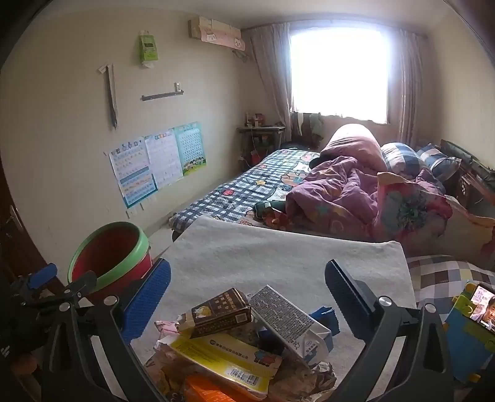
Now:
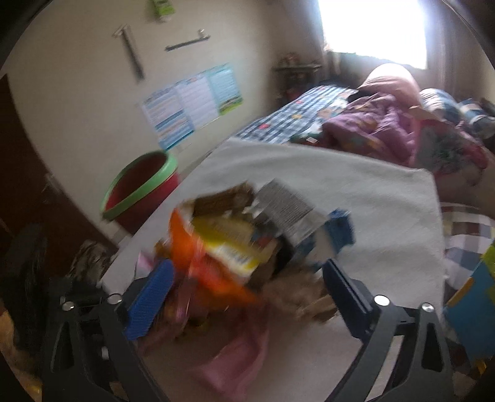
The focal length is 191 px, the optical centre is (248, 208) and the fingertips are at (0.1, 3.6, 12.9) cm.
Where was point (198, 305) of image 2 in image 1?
out of view
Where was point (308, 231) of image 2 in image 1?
[312, 345]
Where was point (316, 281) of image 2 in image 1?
[311, 373]
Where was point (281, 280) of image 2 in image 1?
[282, 380]
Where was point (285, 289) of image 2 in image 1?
[287, 388]
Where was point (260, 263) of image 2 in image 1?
[270, 379]
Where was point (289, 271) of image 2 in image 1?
[288, 371]
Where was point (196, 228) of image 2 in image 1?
[197, 350]
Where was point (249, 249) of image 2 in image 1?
[256, 366]
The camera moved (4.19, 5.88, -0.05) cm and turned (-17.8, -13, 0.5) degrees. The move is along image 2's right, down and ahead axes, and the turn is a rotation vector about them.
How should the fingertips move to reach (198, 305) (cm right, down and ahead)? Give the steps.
In image 1: out of view, so can't triangulate
Depth by eye: about 14.7 cm
Right of the camera: about -4.3 cm
Down from the camera: about 8.4 cm
From the fingertips = (right, down, depth) - fingertips = (-4.3, 8.4, 14.7) - (0.1, 3.6, 12.9) = (-4.4, 4.8, 1.8) cm
Between the fingers? no
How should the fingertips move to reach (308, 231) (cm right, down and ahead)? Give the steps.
In image 1: (312, 345)
Lens distortion: too large to triangulate
Depth by eye: about 14.6 cm
Right of the camera: about 4.8 cm
Down from the camera: about 1.8 cm
From the fingertips = (right, down, depth) - fingertips = (4.8, 1.8, 14.6) - (0.1, 3.6, 12.9) = (4.7, -1.8, 1.7) cm
Between the fingers? no
